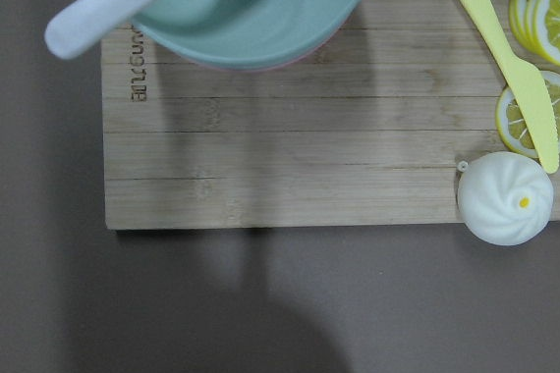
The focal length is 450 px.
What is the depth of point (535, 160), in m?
0.304
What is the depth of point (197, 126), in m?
0.299
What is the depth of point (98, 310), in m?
0.313
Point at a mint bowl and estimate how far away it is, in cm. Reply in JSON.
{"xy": [265, 14], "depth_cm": 24.5}
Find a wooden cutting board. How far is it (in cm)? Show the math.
Pixel: (352, 134)
Edge pixels: (102, 75), (496, 66)
Size in pixels = sqrt((496 - 102)**2 + (75 - 66)**2) = 394 px
Actual size ~ 26.1 cm
Depth = focal length * actual size / size in pixels = 450 * 26.1 / 394 = 29.8 cm
